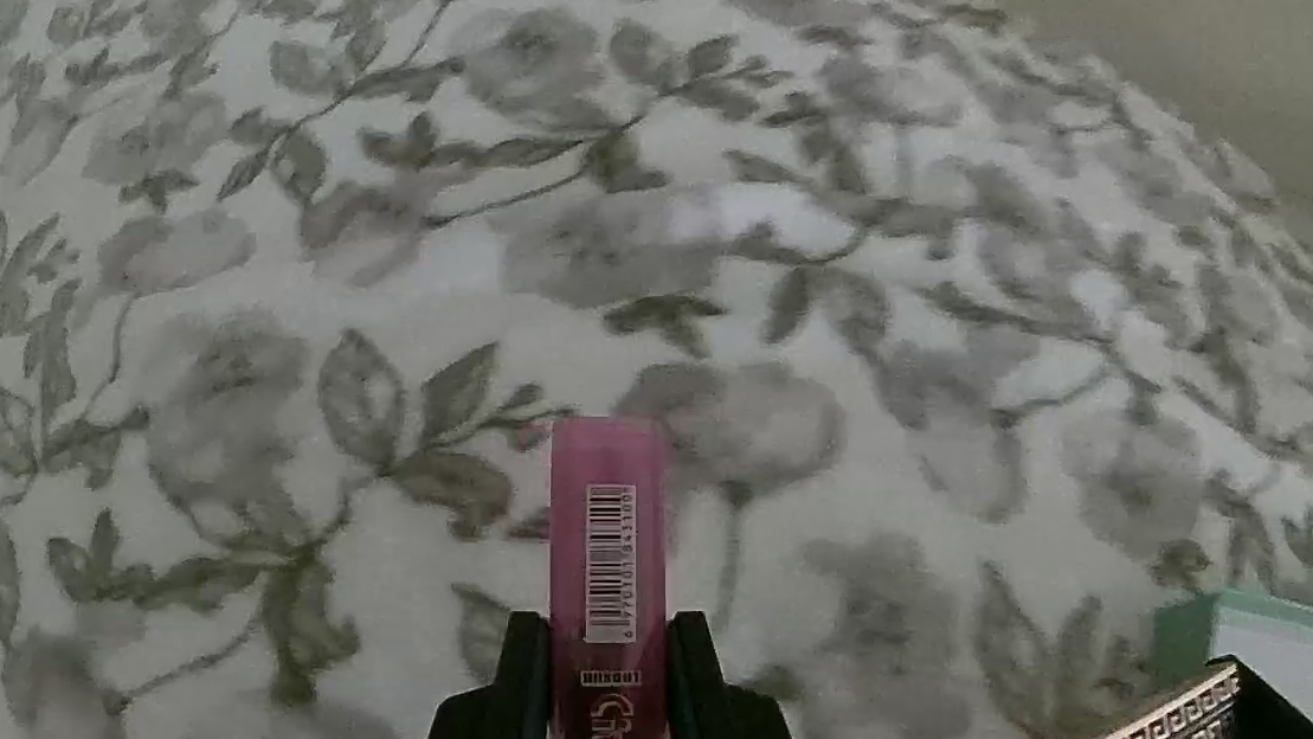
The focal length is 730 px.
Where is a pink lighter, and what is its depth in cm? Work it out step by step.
Location: (604, 466)
Edges: (552, 649), (663, 649)
Size in the image = 663 - 552 = 111 px
Actual size ≈ 1.8 cm
Depth = focal length · actual size / size in the image = 730 · 1.8 / 111 = 11.8 cm
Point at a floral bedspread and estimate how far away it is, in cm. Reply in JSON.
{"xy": [111, 471], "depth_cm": 19.7}
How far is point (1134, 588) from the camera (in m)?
0.20
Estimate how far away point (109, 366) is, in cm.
20.8
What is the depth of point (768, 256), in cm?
23.1
